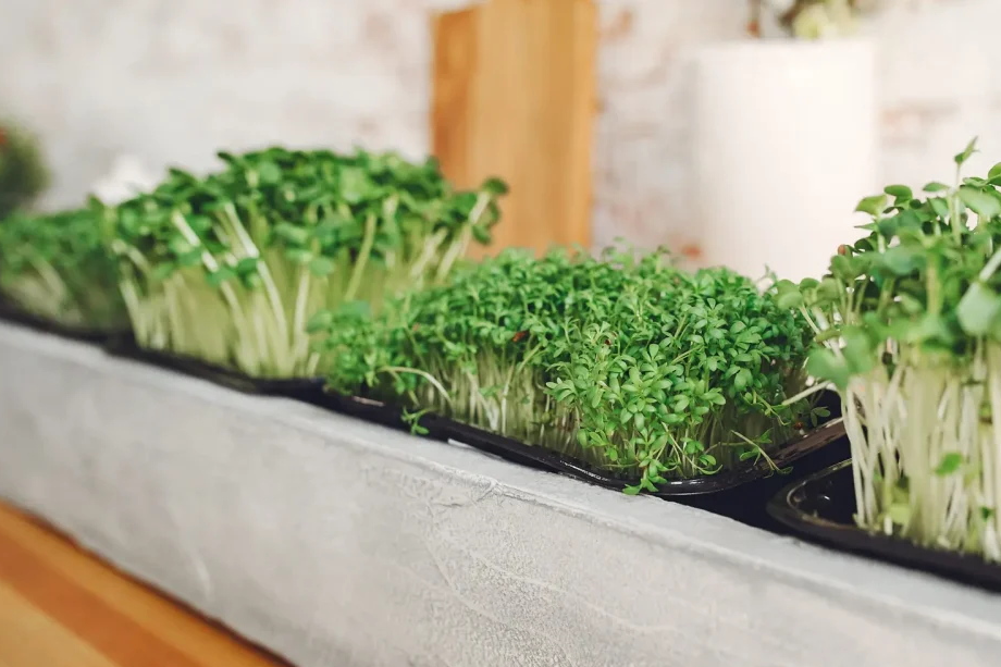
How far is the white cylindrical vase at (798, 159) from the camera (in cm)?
74.7
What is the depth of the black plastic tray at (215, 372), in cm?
67.1
